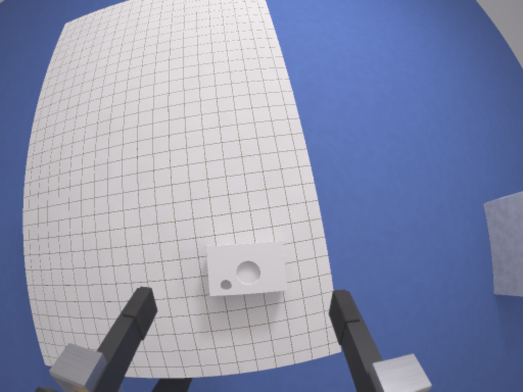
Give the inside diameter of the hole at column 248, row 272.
About 0.05 m.
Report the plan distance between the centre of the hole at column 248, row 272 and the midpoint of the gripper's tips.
About 0.02 m.
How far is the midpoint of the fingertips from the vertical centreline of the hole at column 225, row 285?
About 0.05 m.
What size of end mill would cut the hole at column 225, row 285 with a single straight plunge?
About 0.02 m.
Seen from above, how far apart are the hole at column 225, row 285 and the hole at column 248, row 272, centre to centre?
About 0.05 m.
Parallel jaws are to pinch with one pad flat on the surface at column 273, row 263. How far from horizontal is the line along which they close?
About 90°.
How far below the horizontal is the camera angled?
About 78°.
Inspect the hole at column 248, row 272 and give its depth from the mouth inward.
About 0.01 m.
